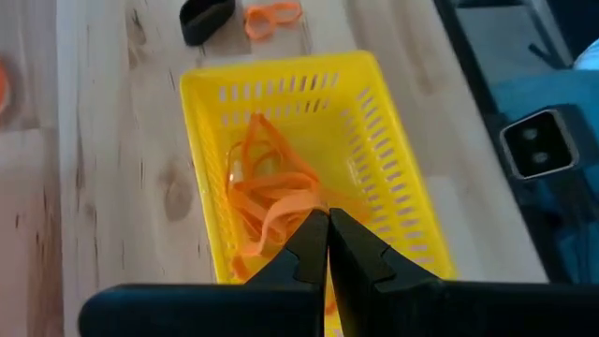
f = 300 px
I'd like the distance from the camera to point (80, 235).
around 17.4 cm
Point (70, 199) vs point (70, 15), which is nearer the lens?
point (70, 199)
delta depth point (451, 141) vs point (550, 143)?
around 3.5 cm
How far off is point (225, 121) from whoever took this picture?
around 19.2 cm
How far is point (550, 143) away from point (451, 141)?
around 6.4 cm
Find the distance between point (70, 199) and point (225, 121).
around 10.2 cm
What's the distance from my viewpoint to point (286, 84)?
around 18.1 cm
